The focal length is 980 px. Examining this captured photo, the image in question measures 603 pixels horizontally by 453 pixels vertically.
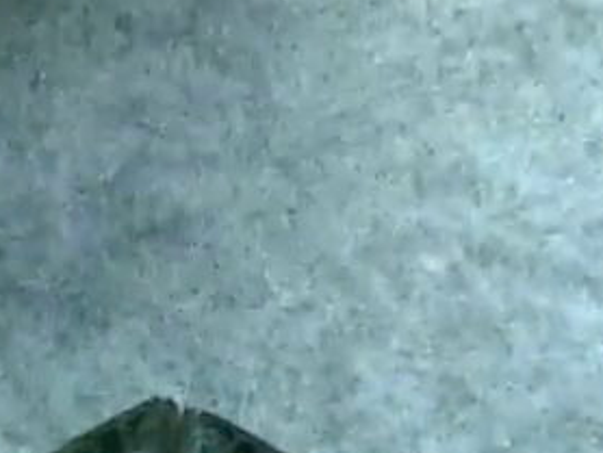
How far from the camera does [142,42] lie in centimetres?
17.0

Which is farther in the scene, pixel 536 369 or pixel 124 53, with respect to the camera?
pixel 124 53

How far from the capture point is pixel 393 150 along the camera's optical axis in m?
0.159

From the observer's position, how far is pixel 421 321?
151 mm

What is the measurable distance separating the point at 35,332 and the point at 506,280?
7.5cm

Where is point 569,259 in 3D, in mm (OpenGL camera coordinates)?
(41, -5, -151)

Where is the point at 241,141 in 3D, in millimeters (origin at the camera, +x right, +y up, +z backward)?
(-10, 14, -162)

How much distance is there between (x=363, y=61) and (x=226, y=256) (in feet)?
0.131

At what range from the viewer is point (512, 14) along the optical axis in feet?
0.538

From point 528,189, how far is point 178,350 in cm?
6.0

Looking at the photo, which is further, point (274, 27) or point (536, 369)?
point (274, 27)

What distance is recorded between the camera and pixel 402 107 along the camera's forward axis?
16.1 centimetres

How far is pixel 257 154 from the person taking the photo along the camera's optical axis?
0.530 feet

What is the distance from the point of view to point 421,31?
165 millimetres

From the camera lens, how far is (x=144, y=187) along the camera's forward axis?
0.162 m

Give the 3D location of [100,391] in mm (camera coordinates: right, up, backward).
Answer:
(-32, -26, -153)

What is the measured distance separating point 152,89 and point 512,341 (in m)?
0.072

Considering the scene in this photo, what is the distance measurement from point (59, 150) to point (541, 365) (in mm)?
86

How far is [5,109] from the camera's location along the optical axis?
0.169 metres
